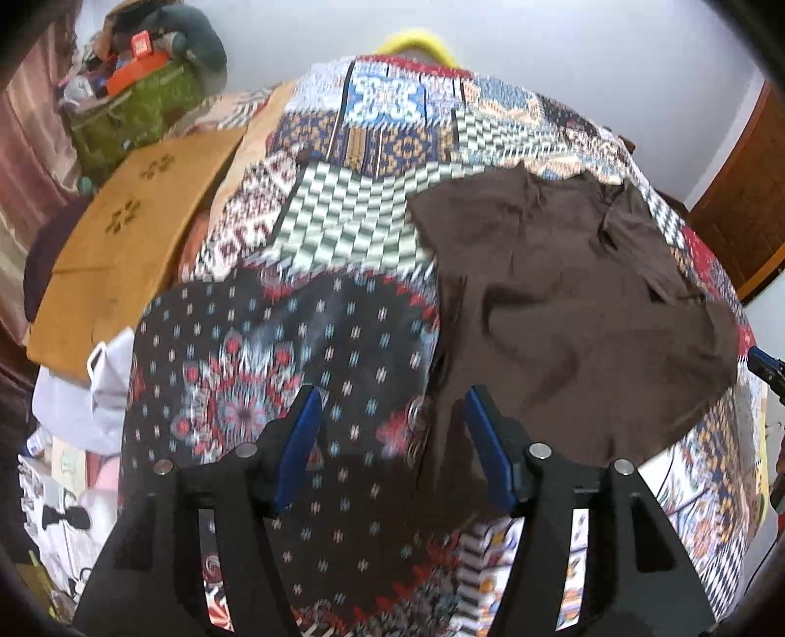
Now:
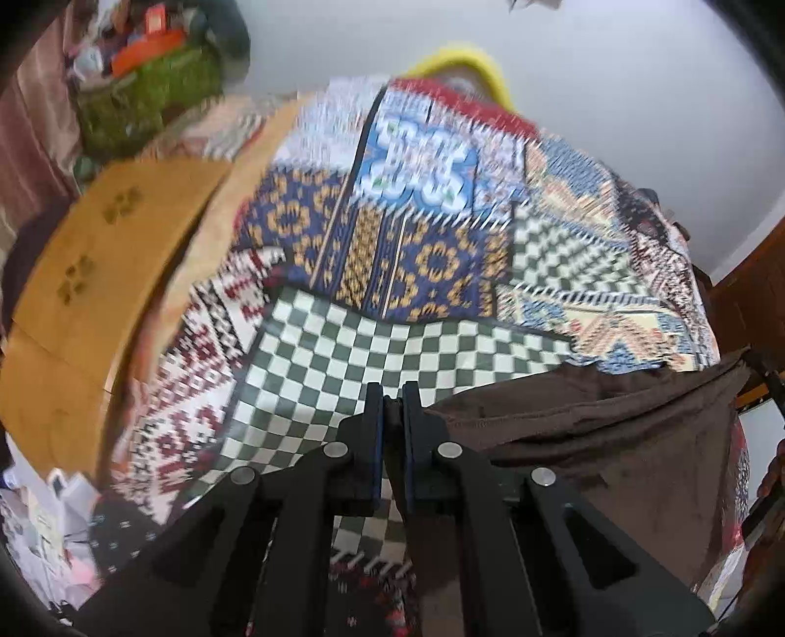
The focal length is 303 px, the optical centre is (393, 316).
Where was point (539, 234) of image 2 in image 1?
[474, 123]
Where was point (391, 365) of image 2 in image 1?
[386, 195]
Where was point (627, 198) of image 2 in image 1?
[552, 107]
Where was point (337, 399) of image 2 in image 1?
[352, 215]
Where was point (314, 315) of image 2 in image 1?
[331, 174]
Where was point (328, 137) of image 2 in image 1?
[320, 93]
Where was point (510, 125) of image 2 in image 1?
[449, 73]
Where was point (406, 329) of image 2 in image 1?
[393, 178]
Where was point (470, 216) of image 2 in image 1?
[425, 121]
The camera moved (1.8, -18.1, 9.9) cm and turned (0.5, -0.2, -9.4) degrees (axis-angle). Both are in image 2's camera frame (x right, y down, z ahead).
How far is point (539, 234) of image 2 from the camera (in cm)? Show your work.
Match in image 1: (474, 123)
Lens distortion: too large to triangulate
Depth ≈ 28.5 cm
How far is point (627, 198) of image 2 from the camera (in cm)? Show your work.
Match in image 1: (552, 107)
Lens distortion: too large to triangulate
Depth ≈ 36.6 cm
